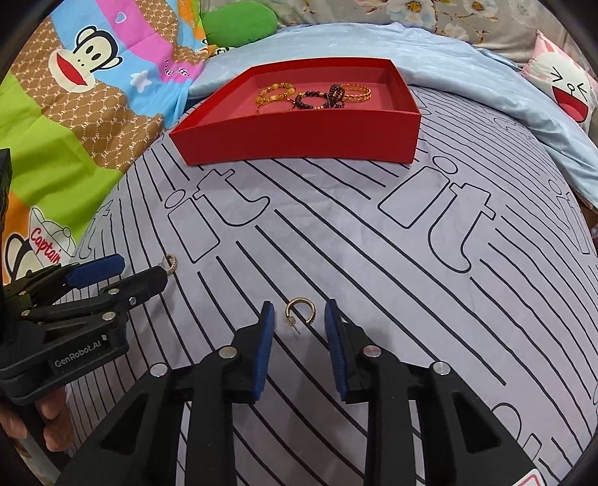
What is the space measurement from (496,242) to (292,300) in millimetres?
154

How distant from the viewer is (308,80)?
1.022 ft

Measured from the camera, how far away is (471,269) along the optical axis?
121 millimetres

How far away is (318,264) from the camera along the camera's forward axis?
5.67 inches

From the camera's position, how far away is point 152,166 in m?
0.258

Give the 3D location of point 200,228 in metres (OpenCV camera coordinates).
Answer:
(-0.082, -0.019, 0.178)

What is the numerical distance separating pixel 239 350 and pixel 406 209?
14.1 centimetres

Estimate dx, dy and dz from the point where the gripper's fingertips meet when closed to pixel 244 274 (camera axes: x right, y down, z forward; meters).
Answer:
(-0.038, -0.022, 0.020)

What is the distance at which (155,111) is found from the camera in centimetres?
33.7

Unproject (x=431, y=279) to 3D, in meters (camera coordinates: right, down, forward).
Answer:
(0.080, 0.017, 0.125)

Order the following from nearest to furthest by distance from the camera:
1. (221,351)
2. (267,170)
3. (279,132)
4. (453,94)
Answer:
(221,351)
(279,132)
(267,170)
(453,94)

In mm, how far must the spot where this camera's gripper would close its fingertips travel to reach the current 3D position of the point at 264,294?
27

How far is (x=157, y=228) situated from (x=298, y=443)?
0.678 ft

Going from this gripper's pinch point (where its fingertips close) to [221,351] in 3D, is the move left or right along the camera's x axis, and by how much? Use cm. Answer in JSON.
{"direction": "left", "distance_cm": 2.9}

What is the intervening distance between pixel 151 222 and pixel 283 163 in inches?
5.66

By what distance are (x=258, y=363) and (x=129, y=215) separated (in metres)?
0.243

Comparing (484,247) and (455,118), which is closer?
(484,247)

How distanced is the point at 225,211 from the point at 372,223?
4.56 inches

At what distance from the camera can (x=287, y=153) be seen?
0.645 ft

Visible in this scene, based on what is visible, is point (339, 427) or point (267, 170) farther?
point (267, 170)

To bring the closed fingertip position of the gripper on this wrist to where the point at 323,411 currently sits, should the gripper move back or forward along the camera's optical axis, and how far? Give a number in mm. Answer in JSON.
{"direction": "back", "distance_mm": 30}

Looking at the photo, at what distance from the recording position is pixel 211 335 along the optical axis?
0.430ft

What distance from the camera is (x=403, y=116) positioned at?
0.137 m

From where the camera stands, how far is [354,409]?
97 millimetres

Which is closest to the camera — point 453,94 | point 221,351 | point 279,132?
point 221,351

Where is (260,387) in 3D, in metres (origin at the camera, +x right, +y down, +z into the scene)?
(-0.014, 0.046, 0.069)
